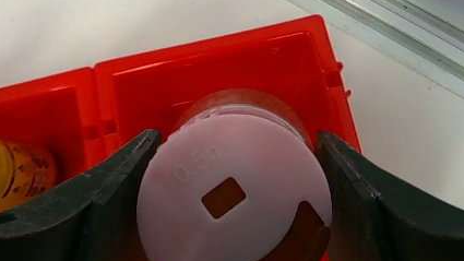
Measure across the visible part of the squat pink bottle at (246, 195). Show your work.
Physical size ~ 4.5 cm
Endpoints: (141, 238), (320, 167)
Size in pixels = sqrt((320 - 141)**2 + (238 - 167)**2) = 193 px
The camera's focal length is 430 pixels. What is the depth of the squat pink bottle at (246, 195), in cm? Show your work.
Distance = focal length * physical size / size in pixels = 430 * 4.5 / 193 = 10.0 cm
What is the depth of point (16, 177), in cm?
22.5
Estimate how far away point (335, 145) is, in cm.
12.6
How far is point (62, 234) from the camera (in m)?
0.070
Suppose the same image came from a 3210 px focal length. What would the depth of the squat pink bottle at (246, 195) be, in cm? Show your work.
Distance = focal length * physical size / size in pixels = 3210 * 4.5 / 193 = 74.8 cm
